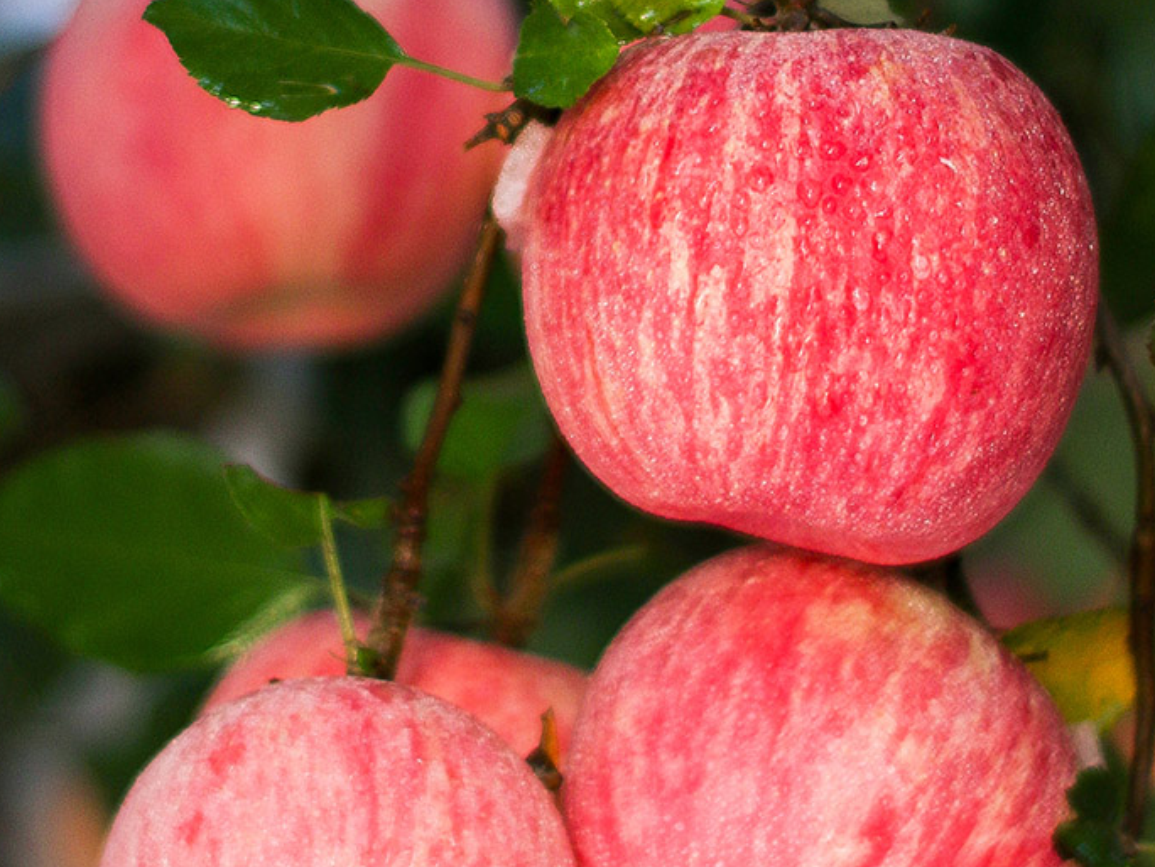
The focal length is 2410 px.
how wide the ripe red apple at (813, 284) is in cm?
about 8 cm
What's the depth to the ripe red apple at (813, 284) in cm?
about 34 cm
